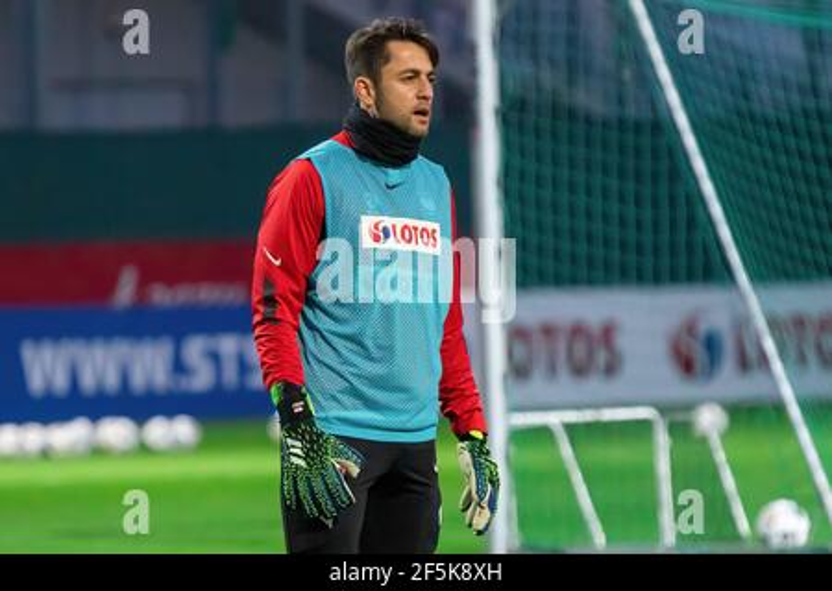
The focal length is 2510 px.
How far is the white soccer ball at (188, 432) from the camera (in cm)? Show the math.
Edge pixels: (186, 415), (186, 449)
True size ≈ 25.7 cm
Size in the image = 449 - 415 = 34 px
Depth = focal length * true size / size in the image = 2510 * 25.7 / 34 = 1897.3 cm
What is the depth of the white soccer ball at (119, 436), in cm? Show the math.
Edge pixels: (94, 434), (139, 434)
True size ≈ 33.0 cm
Size in the image = 139 - 94 = 45 px
Depth = focal length * true size / size in the image = 2510 * 33.0 / 45 = 1840.7 cm
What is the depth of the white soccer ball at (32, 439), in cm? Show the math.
Edge pixels: (34, 422), (34, 456)
True size ≈ 24.8 cm
Size in the image = 456 - 422 = 34 px
Depth = focal length * true size / size in the image = 2510 * 24.8 / 34 = 1830.8 cm
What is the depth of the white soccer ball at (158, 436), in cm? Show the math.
Edge pixels: (158, 416), (158, 451)
True size ≈ 26.5 cm
Size in the image = 451 - 416 = 35 px
Depth = focal length * true size / size in the image = 2510 * 26.5 / 35 = 1900.4 cm
